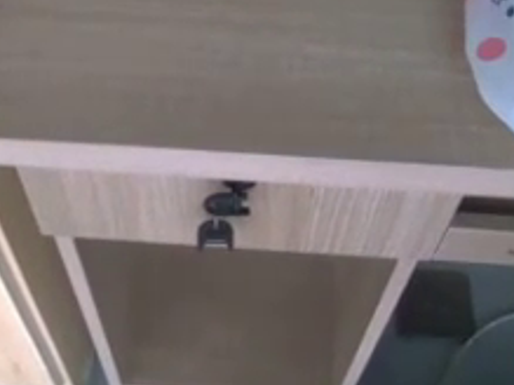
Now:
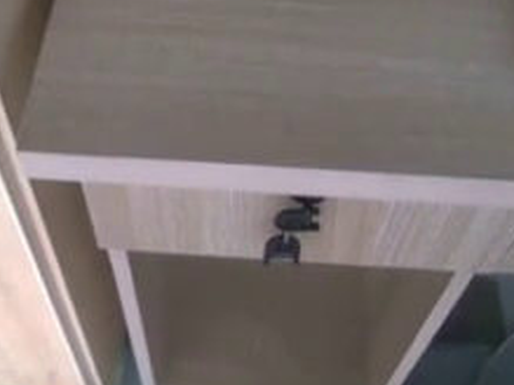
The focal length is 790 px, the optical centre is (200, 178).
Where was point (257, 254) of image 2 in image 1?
[191, 240]
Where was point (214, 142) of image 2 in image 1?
[140, 126]
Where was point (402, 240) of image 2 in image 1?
[337, 226]
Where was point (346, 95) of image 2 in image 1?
[273, 80]
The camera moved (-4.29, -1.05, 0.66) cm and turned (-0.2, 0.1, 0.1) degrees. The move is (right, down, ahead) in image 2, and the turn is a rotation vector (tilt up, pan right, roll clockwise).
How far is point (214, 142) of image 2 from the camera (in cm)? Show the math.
Match in image 1: (140, 126)
Lens distortion: small
Without the rotation = (140, 126) rotated by (0.2, -0.1, -0.1) degrees = (139, 123)
Shift in x = 139 - 214 = -75 px
Pixels from centre = 139 - 200 = -61 px
Depth = (focal length * move right - pixels from centre * move ahead) / shift = (790 * (-4.29) - (-61) * 0.66) / (-75) = (-3389.1 - (-40.26)) / (-75) = -3348.84 / (-75) = 44.7 cm
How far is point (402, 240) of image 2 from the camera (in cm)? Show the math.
Match in image 1: (337, 226)
Lens distortion: small
Without the rotation = (337, 226) rotated by (0.2, -0.1, -0.1) degrees = (336, 223)
Shift in x = 336 - 402 = -66 px
Pixels from centre = 336 - 200 = 136 px
Depth = (focal length * move right - pixels from centre * move ahead) / shift = (790 * (-4.29) - 136 * 0.66) / (-66) = (-3389.1 - 89.76) / (-66) = -3478.86 / (-66) = 52.7 cm
